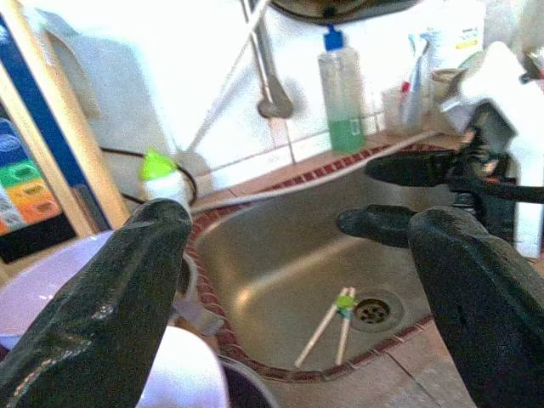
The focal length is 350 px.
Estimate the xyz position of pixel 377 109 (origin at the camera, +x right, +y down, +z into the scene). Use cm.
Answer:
(20.9, -18.8, 68.1)

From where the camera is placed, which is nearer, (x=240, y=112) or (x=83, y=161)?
(x=83, y=161)

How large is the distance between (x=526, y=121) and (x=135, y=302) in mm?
197

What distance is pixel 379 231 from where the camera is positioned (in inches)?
8.64

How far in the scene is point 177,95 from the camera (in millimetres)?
525

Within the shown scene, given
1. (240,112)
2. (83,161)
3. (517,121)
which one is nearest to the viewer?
(517,121)

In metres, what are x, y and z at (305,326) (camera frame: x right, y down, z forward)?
(0.045, 0.177, 0.485)

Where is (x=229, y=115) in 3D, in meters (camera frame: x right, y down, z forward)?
(-0.073, -0.146, 0.566)

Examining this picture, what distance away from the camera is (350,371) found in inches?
9.00

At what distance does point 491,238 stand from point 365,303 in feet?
1.511

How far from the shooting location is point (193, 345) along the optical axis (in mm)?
192

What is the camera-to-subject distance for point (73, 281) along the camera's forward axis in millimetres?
64

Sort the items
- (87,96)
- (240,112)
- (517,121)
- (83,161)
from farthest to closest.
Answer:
1. (240,112)
2. (87,96)
3. (83,161)
4. (517,121)

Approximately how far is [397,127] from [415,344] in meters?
0.479

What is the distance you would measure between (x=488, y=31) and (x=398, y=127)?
0.823ft

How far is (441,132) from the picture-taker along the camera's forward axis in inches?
22.85

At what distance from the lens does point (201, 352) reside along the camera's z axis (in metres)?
0.188

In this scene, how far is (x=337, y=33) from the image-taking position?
55.9cm

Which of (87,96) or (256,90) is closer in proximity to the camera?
(87,96)

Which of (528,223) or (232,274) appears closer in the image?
(528,223)

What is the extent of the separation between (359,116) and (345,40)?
143 mm

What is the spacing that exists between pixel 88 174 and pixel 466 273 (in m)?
0.369

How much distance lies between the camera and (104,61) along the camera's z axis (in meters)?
0.474
